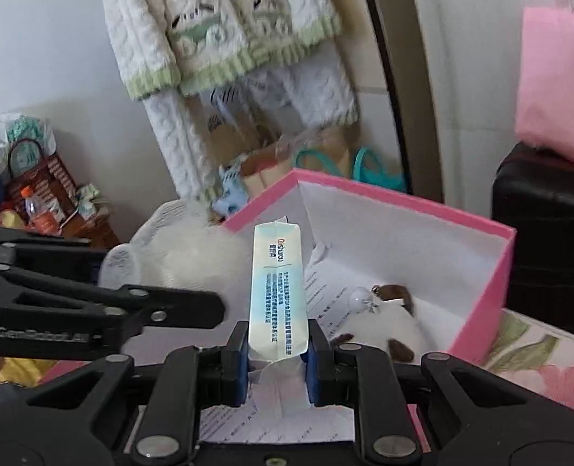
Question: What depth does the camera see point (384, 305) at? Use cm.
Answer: 27.1 centimetres.

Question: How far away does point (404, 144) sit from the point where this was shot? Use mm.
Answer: 760 millimetres.

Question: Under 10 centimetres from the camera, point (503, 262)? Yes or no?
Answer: No.

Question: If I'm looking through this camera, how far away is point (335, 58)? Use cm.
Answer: 106.6 centimetres.

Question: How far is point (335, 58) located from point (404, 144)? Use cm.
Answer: 45.4 centimetres.

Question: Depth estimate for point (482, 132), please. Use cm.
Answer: 83.8 centimetres.

